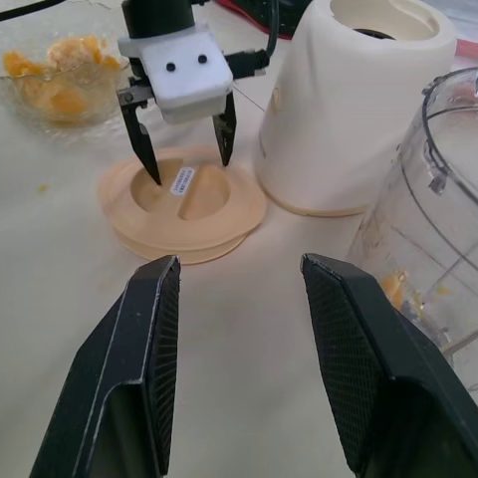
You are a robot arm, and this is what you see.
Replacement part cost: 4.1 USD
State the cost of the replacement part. 4.1 USD
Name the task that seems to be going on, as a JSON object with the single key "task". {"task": "grasping the round tan object on the table"}
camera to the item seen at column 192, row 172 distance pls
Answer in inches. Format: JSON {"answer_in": 12.9}
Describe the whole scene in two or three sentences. A small gripper with a white body and dark fingers reaches down to a round tan object with a label on a pale tabletop. A cream-coloured cylindrical object and a clear container stand to the right, and a clear dish with orange and pale pieces of what looks like food sits at the upper left. Two dark gripper jaws frame the bottom of the view.
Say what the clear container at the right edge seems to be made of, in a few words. Clear plastic or glass
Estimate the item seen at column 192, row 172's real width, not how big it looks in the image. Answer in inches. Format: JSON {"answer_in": 5.0}
